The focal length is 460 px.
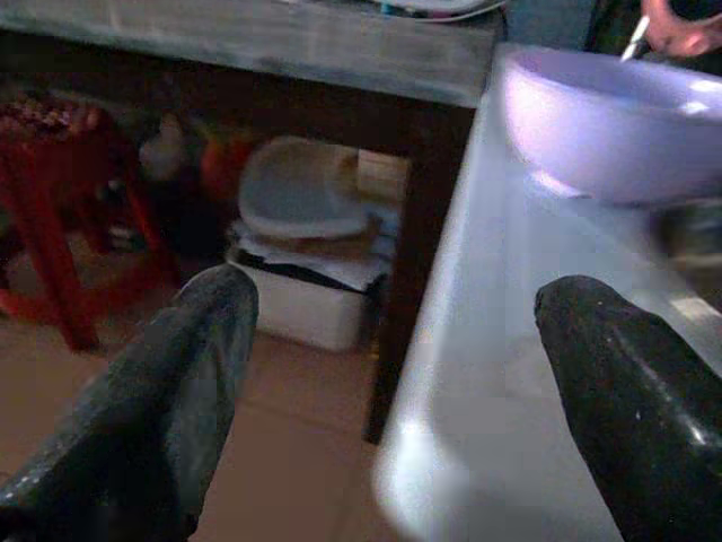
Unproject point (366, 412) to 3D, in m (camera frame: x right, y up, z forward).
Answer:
(0.016, -0.304, 0.924)

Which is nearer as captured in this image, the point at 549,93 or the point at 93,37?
the point at 549,93

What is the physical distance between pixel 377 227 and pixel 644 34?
556 millimetres

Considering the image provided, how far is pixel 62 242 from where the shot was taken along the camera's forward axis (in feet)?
2.856

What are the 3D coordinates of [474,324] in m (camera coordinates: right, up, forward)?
(0.042, -0.022, 0.163)

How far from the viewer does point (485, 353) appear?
0.497 ft

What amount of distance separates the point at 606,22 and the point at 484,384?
956 mm

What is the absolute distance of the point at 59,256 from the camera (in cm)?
87.0

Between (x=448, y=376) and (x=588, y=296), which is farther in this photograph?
(x=448, y=376)

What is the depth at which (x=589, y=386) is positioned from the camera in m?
0.078

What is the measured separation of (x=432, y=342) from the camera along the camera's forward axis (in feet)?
0.502

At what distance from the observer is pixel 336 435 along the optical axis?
885 millimetres

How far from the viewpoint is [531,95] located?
0.863ft

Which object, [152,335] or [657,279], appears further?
[657,279]

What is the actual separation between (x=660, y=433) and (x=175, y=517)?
0.069 metres

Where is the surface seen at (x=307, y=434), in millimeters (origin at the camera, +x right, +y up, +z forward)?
(-98, -331, 880)

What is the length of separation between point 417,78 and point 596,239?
300mm

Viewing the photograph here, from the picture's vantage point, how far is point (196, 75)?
0.524m

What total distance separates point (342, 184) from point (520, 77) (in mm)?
783

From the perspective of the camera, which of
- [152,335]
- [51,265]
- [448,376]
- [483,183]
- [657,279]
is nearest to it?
[152,335]

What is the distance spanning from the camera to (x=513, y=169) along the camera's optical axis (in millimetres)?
290

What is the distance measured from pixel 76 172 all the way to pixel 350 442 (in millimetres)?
726

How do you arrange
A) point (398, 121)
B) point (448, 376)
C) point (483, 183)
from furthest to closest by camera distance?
point (398, 121) > point (483, 183) > point (448, 376)
